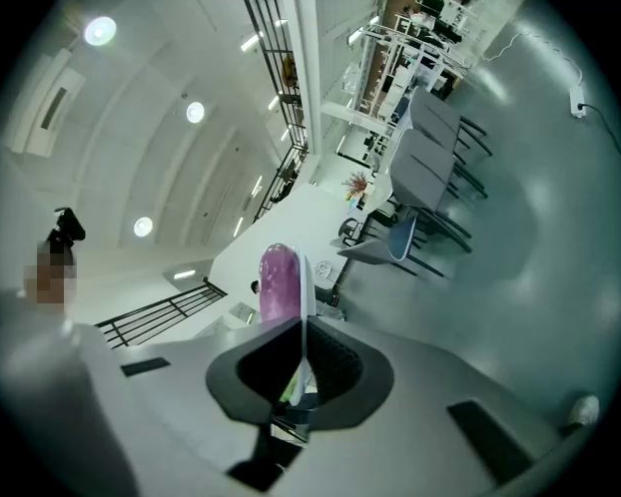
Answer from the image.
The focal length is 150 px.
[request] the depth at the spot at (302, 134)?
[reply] I'd estimate 5185 mm.
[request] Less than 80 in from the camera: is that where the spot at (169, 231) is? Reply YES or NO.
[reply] NO
